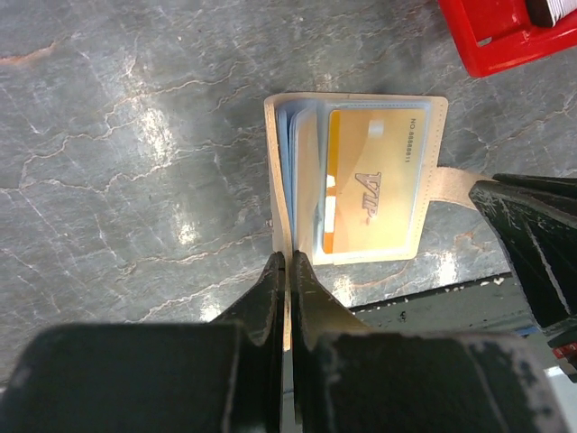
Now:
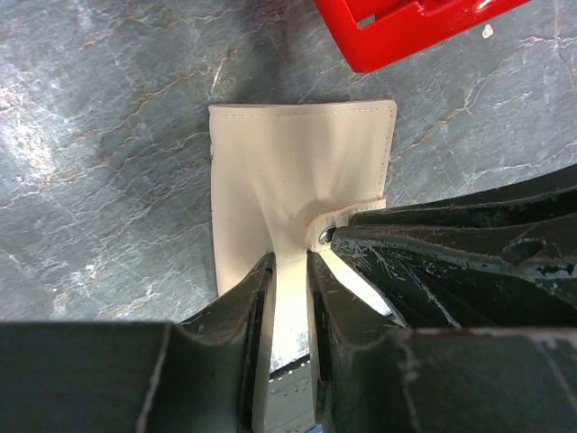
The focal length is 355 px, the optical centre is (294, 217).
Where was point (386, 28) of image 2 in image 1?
[499, 46]
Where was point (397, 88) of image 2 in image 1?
[502, 91]
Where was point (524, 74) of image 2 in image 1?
out of view
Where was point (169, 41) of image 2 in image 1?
[343, 49]
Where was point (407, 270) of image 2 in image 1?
moved
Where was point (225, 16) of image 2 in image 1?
[381, 33]
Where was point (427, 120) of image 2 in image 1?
[526, 118]
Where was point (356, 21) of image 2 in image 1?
[477, 40]
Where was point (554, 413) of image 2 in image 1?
on the gripper
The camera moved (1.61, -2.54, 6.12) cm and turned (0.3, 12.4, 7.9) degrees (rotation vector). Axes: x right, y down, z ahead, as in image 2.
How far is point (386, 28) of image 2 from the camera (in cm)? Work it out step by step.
In image 1: (499, 46)
Lens distortion: small
Without the rotation = (499, 46) rotated by (-0.3, -12.4, -7.9) degrees = (384, 44)
Parallax in y = 44 - 28 = 16 px
Pixels from centre = 44 - 217 = -173 px
Depth = (focal length * move down - pixels from centre * move ahead) / parallax = (355 * (-2.54) - (-173) * 6.12) / 16 = (-901.7 - (-1058.76)) / 16 = 157.06 / 16 = 9.8 cm
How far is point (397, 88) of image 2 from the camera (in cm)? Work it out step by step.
In image 1: (502, 91)
Lens distortion: small
Without the rotation = (502, 91) rotated by (-0.3, -12.4, -7.9) degrees = (392, 84)
Parallax in x = 392 - 397 = -5 px, too small to triangulate
Depth: about 16.3 cm
